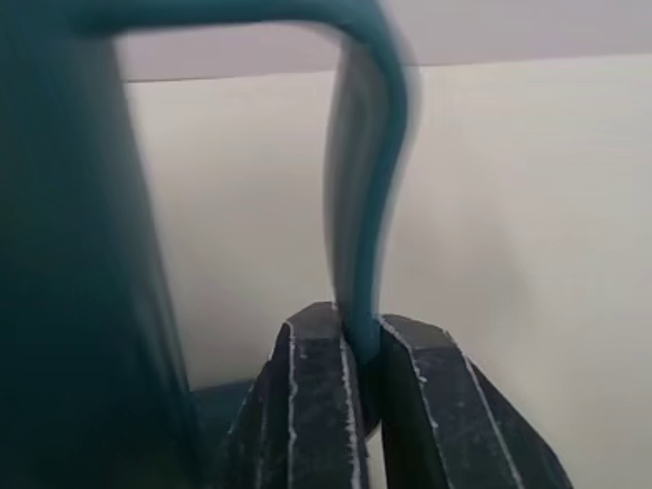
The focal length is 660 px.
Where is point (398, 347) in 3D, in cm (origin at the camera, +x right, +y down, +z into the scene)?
(0.9, 1.2, 7.7)

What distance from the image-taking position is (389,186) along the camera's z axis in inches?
2.85

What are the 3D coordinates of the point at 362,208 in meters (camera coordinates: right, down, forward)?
(0.004, -0.004, 0.073)

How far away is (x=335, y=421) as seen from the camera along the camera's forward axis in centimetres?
6.4

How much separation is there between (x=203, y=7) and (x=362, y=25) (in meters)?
0.014

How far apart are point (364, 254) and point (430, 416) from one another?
0.066ft

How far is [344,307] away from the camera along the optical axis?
0.266 feet

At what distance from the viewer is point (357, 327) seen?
0.262 feet

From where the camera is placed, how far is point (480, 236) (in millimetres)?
147

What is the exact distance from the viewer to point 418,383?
0.230 feet

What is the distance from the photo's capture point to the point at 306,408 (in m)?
0.065

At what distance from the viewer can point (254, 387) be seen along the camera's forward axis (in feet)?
0.233

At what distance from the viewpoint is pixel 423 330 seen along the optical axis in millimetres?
79

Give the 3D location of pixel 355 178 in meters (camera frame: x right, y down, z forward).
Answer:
(0.003, -0.007, 0.073)
